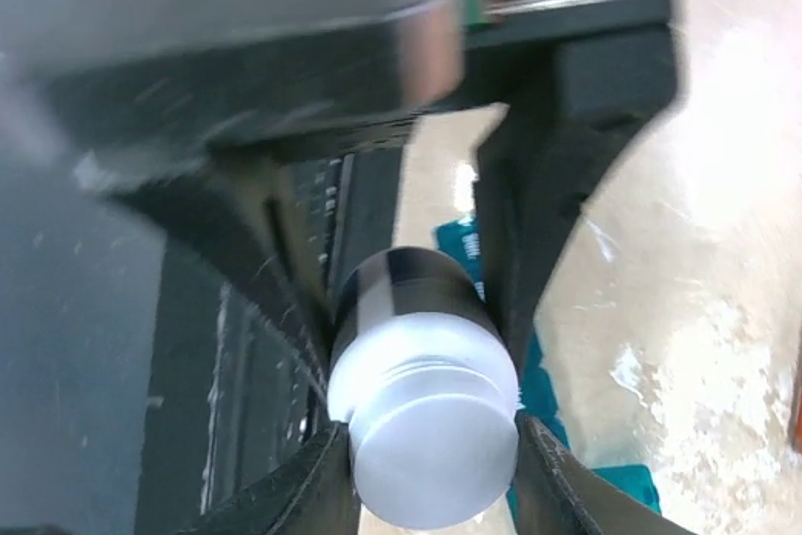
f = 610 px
open gripper how much for the small white bottle near column 423, row 380? I need it in m.
Answer: 0.045 m.
What depth would a depth sensor at the camera report for the small white bottle near column 423, row 380? I need it in m.
Answer: 0.131 m.
